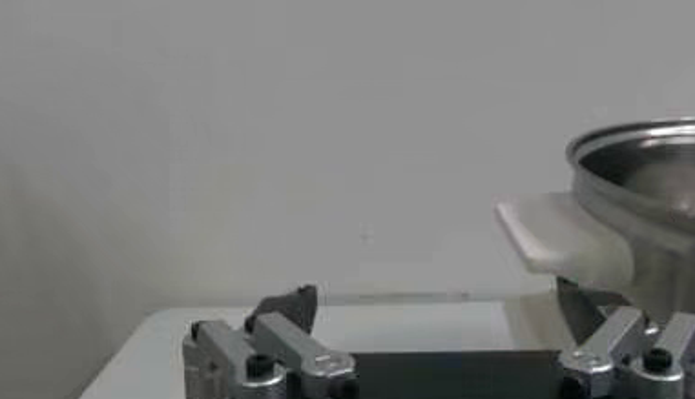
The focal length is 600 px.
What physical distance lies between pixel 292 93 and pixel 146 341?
0.895 ft

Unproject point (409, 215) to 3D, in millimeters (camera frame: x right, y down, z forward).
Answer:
(65, 16, 621)

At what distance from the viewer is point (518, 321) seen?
12.81 inches

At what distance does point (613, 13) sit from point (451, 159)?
21.1cm

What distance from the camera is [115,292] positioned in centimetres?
67.8

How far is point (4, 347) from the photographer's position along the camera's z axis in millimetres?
707

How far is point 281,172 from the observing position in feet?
2.035

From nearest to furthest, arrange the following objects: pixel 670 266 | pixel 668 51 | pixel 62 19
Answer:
pixel 670 266 < pixel 668 51 < pixel 62 19

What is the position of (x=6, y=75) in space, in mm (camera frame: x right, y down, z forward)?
(-335, -124, 618)

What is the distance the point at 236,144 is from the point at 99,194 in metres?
0.154

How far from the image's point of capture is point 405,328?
59.1 centimetres

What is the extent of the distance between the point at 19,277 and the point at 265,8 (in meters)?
0.394

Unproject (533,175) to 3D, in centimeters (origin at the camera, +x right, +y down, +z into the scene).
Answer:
(19.0, -2.4, 59.5)

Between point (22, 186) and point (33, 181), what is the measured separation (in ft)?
0.045

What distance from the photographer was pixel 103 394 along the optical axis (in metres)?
0.521

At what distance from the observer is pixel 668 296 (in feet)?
0.724

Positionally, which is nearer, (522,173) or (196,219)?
(522,173)

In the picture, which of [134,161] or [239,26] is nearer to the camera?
[239,26]

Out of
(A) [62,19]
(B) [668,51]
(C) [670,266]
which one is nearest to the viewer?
(C) [670,266]

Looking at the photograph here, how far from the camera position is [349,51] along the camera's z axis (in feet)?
1.891

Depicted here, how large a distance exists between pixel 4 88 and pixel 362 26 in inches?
14.23

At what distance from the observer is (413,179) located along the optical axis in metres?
0.609

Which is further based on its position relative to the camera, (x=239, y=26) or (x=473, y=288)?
(x=473, y=288)
